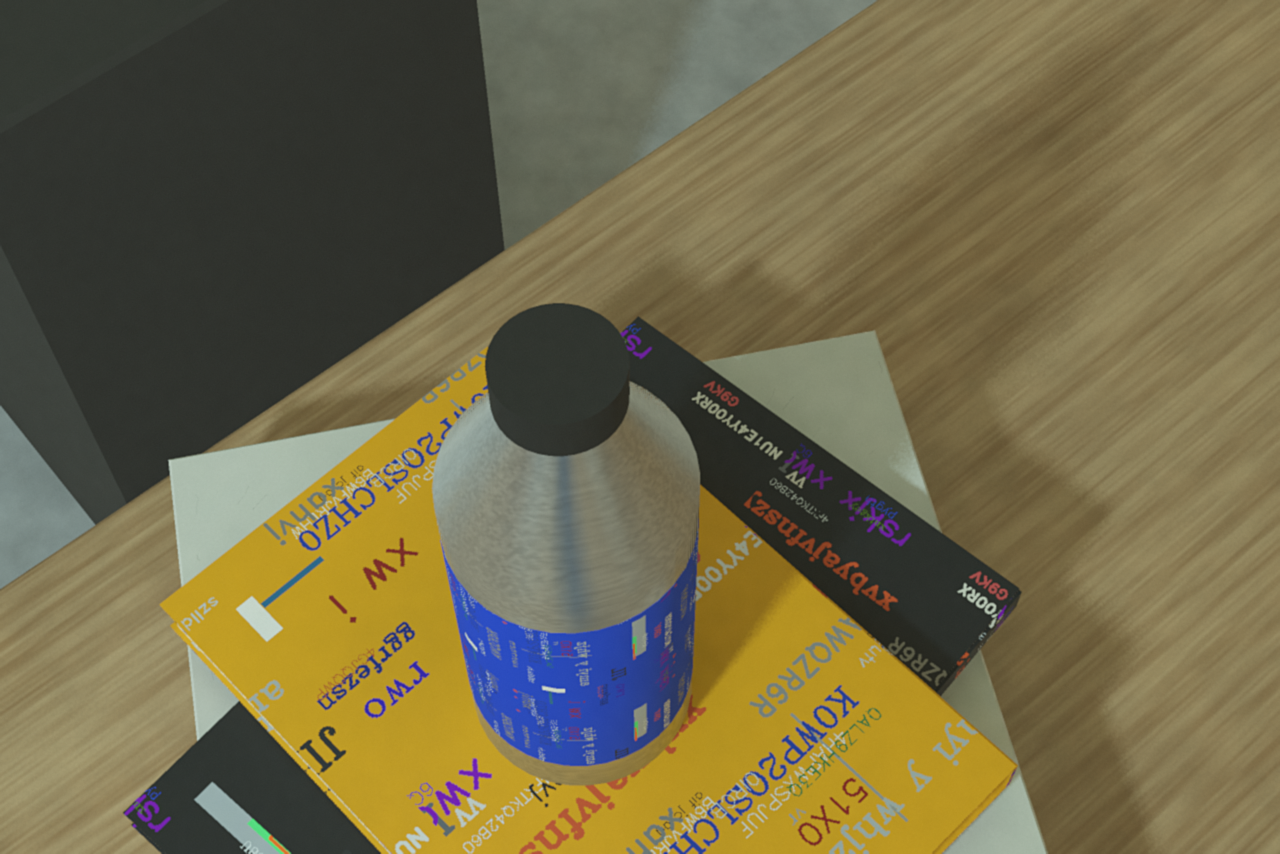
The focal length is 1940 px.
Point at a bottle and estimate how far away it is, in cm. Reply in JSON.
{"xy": [571, 550], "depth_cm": 42.3}
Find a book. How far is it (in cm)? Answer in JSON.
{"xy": [419, 753], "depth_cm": 53.4}
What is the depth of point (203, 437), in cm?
132.7
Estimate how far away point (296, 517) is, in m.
0.57
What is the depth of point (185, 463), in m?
0.61
